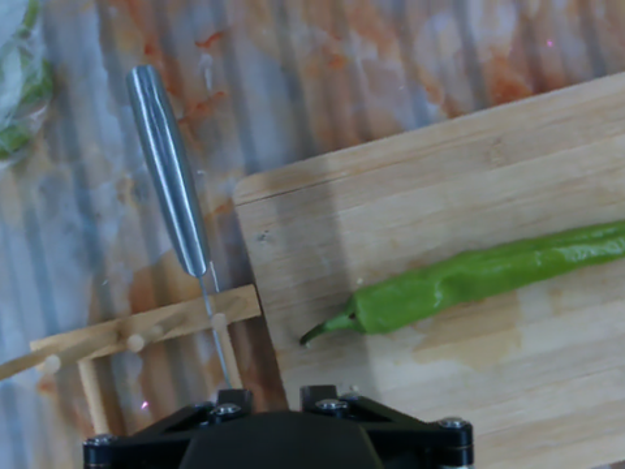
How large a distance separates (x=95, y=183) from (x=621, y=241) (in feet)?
1.117

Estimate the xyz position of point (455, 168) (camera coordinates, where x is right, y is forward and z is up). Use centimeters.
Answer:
(9.3, 38.9, 4.3)

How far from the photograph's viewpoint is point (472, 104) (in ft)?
1.333

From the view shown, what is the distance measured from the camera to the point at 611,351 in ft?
1.258

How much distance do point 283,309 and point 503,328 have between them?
0.142 metres

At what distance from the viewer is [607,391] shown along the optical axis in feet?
1.256

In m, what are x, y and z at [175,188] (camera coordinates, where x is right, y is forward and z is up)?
(-0.072, 0.307, 0.024)

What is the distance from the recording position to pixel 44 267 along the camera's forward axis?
407 millimetres

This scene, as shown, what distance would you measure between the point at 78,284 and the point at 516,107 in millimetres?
318

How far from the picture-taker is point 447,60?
1.338 feet

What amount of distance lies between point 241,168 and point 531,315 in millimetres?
214

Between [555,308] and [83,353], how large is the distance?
0.292m

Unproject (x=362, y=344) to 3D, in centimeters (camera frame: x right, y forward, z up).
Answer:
(3.3, 38.5, -7.2)

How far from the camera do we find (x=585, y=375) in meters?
0.383

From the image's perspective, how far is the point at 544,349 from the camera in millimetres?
384

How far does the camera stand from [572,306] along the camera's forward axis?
1.260ft

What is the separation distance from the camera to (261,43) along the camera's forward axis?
409 mm

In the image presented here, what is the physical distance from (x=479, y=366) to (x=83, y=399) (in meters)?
0.269
